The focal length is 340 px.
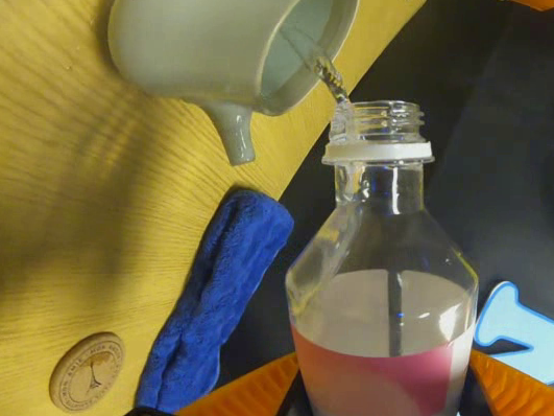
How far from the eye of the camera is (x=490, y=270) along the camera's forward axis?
0.359 m

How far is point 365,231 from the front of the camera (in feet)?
0.295

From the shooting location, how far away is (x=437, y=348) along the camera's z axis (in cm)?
7.8

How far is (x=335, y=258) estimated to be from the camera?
3.58 inches

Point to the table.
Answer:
(15, 188)

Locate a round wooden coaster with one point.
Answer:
[87,371]

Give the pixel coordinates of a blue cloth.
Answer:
[213, 303]

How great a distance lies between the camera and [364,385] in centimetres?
8.3

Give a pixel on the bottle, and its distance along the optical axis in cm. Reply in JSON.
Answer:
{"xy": [382, 293], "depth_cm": 8.1}

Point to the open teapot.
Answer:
(223, 21)

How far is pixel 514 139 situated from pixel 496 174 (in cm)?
7.7

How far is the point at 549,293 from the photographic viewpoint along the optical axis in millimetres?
342

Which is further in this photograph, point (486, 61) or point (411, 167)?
point (486, 61)

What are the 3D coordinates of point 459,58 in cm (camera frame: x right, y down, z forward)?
(27.1, -27.8, 41.9)

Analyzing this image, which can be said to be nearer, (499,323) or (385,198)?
(385,198)

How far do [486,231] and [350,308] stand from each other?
1.238ft

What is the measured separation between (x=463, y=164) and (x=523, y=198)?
0.107 meters

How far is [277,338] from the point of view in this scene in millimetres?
388

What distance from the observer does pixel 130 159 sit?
0.599 ft

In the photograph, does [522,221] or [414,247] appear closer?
[414,247]

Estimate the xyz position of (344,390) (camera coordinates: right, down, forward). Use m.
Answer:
(0.017, 0.064, 0.088)

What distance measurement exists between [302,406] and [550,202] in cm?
46.7
